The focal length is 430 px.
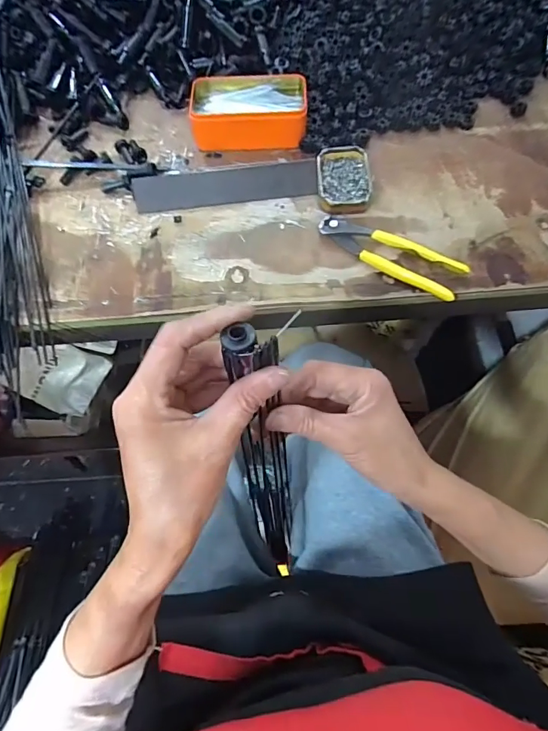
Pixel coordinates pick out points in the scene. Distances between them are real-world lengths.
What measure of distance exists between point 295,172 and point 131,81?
294mm

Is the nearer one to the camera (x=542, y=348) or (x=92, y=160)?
(x=92, y=160)

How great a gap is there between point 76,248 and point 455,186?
17.48 inches

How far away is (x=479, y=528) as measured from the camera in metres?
0.315

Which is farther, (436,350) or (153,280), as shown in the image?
(436,350)

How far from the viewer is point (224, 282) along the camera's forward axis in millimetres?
473

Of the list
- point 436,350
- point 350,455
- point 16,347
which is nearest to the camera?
point 350,455

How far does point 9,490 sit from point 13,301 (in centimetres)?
85.4

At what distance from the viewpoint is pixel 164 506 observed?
228 millimetres

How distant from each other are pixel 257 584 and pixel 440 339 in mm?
940

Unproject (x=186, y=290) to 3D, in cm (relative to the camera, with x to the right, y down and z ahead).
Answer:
(-9.6, -8.2, 47.2)

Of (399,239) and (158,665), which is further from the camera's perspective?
(399,239)

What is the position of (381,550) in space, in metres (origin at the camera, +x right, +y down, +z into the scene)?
(0.109, 0.188, 0.437)

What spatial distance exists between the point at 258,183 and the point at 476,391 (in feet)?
1.897

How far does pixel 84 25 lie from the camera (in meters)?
0.579

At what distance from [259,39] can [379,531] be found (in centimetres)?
61.2

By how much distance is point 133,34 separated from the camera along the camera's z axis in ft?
1.922

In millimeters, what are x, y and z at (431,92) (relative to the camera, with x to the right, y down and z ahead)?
(200, -346, 546)

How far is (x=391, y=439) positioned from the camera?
292 mm

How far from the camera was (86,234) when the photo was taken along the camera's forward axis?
1.662ft

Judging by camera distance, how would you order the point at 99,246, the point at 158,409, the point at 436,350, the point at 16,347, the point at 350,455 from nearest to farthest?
the point at 158,409
the point at 350,455
the point at 16,347
the point at 99,246
the point at 436,350

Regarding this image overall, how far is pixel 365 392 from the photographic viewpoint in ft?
0.962

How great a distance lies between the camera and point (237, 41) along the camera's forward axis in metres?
0.555
